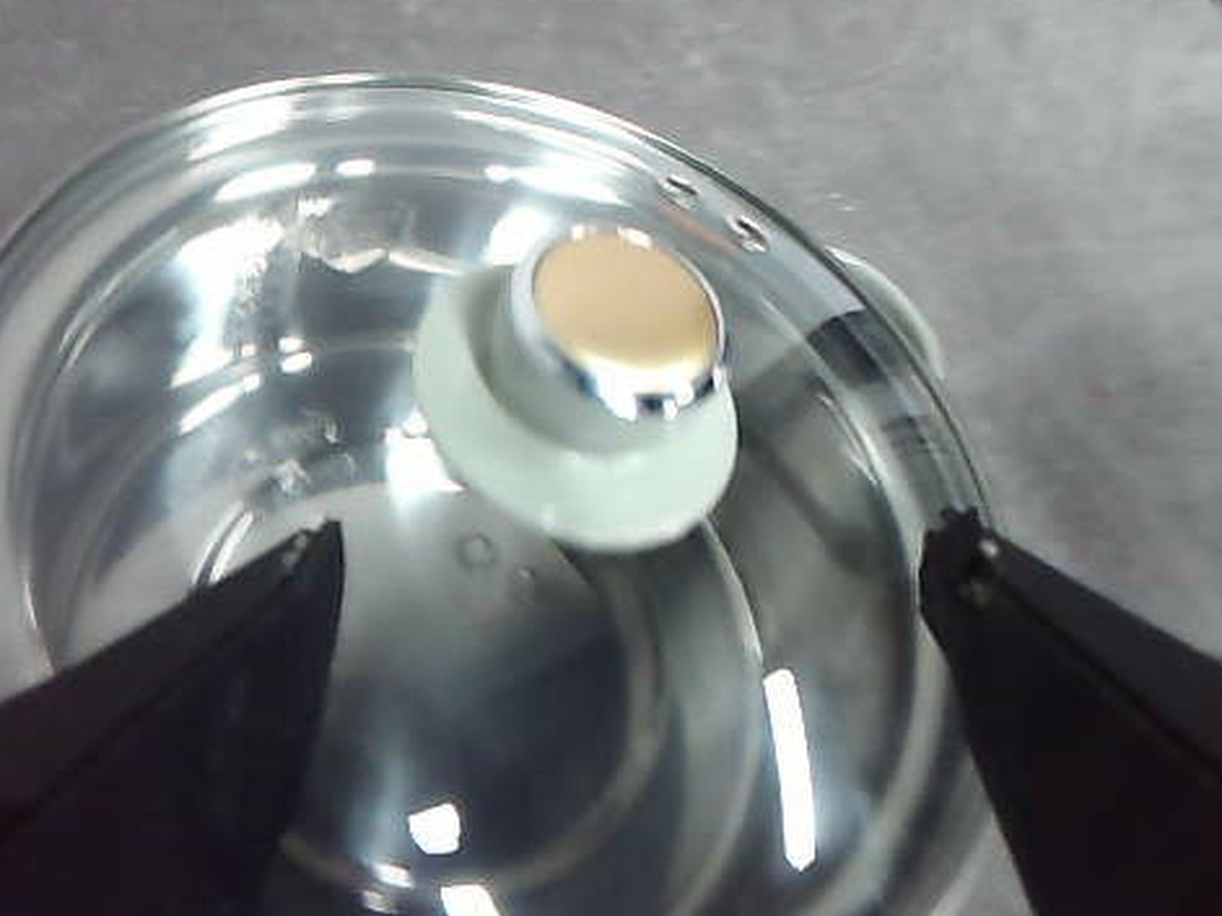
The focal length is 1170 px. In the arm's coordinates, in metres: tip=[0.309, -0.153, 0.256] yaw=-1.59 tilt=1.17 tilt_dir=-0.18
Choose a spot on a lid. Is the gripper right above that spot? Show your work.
Lid: at (258, 367)
Going straight down, the gripper lands: below the image
Gap right in the image ≈ -0.054 m
Gap up in the image ≈ 0.140 m
Image right, in the arm's axes = (cos(yaw), sin(yaw)) = (cos(-1.59), sin(-1.59)) = (-0.019, -1.000)
Image up, in the arm's axes = (-sin(yaw), cos(yaw)) = (1.000, -0.019)
Move = gap right × image right + gap up × image up = -0.054 × (-0.019, -1.000) + 0.140 × (1.000, -0.019) = (0.141, 0.051) m
New position = tip + move = (0.309, -0.153) + (0.141, 0.051) = (0.450, -0.102) m
Distance to move = √(0.141² + 0.051²) = 0.150 m
Lined up (within 0.02 m)? 0.150 ≥ 0.02, so no
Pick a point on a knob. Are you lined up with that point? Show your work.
Knob: at (595, 372)
Going straight down, the gripper lands: below the image
Gap right in the image ≈ 0.010 m
Gap up in the image ≈ 0.072 m
Image right, in the arm's axes = (cos(yaw), sin(yaw)) = (cos(-1.59), sin(-1.59)) = (-0.019, -1.000)
Image up, in the arm's axes = (-sin(yaw), cos(yaw)) = (1.000, -0.019)
Move = gap right × image right + gap up × image up = 0.010 × (-0.019, -1.000) + 0.072 × (1.000, -0.019) = (0.072, -0.011) m
New position = tip + move = (0.309, -0.153) + (0.072, -0.011) = (0.381, -0.164) m
Distance to move = √(0.072² + (-0.011)²) = 0.073 m
Lined up (within 0.02 m)? 0.073 ≥ 0.02, so no
